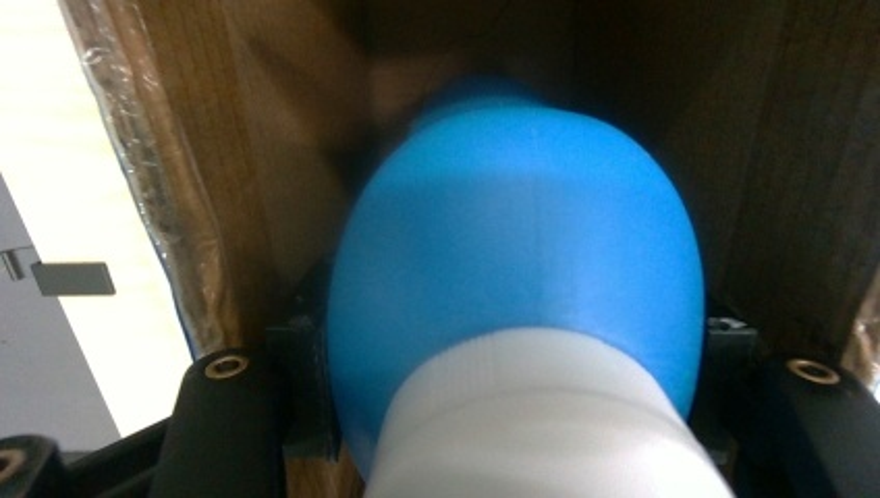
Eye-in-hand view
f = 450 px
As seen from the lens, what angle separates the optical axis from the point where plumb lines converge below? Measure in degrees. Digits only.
24

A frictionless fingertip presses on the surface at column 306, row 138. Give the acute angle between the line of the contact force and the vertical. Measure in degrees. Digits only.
86

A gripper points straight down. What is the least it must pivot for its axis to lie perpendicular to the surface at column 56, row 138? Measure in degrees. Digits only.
0

